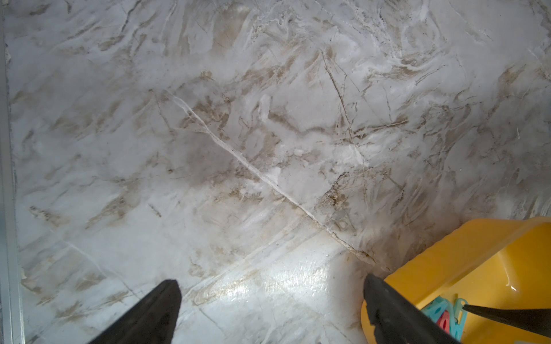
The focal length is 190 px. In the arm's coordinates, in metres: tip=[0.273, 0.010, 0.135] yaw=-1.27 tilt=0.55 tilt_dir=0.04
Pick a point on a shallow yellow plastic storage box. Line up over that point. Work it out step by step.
Shallow yellow plastic storage box: at (481, 250)
Where the gripper would land: (256, 232)
Offset right in the picture ≈ 0.231 m
Offset up in the picture ≈ -0.015 m
Picture right, in the arm's axes = (cos(yaw), sin(yaw)) = (cos(-1.27), sin(-1.27)) = (0.296, -0.955)
Picture up, in the arm's axes = (-sin(yaw), cos(yaw)) = (0.955, 0.296)
Move = offset right × picture right + offset up × picture up = 0.231 × (0.296, -0.955) + (-0.015) × (0.955, 0.296) = (0.054, -0.225) m
New position = tip + move = (0.273, 0.010) + (0.054, -0.225) = (0.327, -0.215) m
Distance to move = √(0.054² + (-0.225)²) = 0.231 m
Already lined up (within 0.02 m)? 0.231 ≥ 0.02, so no
